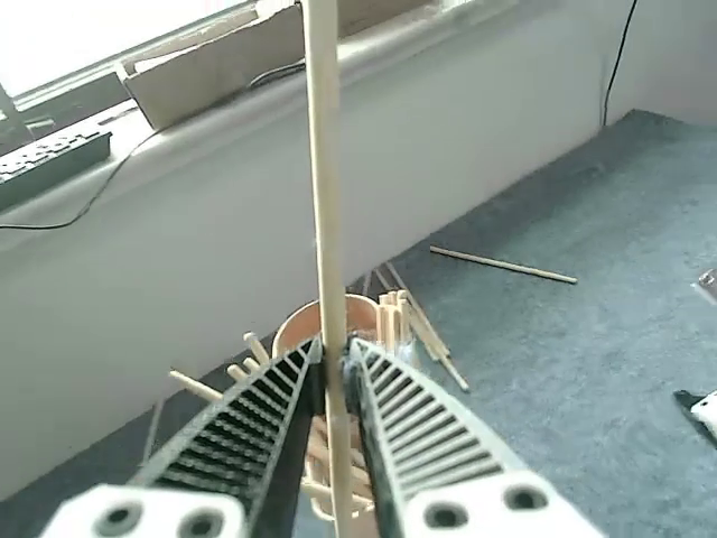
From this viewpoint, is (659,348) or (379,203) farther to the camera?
(379,203)

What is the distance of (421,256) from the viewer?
61.0 cm

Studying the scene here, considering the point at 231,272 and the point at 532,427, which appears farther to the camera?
the point at 231,272

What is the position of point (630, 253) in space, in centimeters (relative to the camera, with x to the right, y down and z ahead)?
(29.9, -1.0, 54.3)

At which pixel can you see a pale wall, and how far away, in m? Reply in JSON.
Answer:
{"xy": [471, 147], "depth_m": 0.712}

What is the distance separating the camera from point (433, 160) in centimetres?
68.9

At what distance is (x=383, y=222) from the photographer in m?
0.694

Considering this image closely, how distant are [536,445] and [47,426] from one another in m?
0.529

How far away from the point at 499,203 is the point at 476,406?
311 mm

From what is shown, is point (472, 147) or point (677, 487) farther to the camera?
point (472, 147)

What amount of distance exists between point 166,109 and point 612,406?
479mm

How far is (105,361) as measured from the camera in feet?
1.944

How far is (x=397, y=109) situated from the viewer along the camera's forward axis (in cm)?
62.6

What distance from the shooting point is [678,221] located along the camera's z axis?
0.568 meters

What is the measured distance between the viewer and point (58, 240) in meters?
0.511

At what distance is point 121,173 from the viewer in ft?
1.646

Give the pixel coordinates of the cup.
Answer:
(294, 332)

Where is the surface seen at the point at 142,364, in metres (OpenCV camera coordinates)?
(-0.247, 0.122, 0.615)

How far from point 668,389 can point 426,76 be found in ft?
1.399
